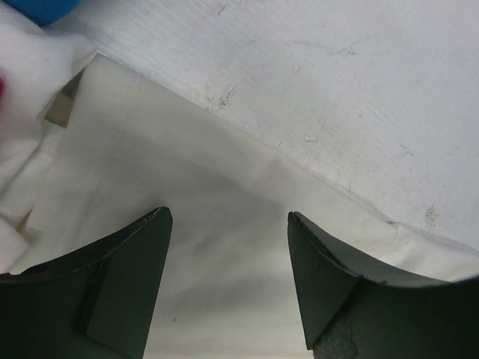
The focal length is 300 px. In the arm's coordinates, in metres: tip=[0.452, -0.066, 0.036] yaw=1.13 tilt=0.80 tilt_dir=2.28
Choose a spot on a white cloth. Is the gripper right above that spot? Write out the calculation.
White cloth: at (39, 60)
Where the gripper would land: (217, 208)
Error right in the image ≈ -0.071 m
Error up in the image ≈ 0.063 m
Image right, in the arm's axes = (cos(yaw), sin(yaw)) = (cos(1.13), sin(1.13)) = (0.427, 0.904)
Image up, in the arm's axes = (-sin(yaw), cos(yaw)) = (-0.904, 0.427)
Move = error right × image right + error up × image up = -0.071 × (0.427, 0.904) + 0.063 × (-0.904, 0.427) = (-0.087, -0.037) m
Goal = tip + move = (0.452, -0.066) + (-0.087, -0.037) = (0.365, -0.103) m
Distance to move = √((-0.087)² + (-0.037)²) = 0.095 m
Lined up (within 0.02 m)? 0.095 ≥ 0.02, so no
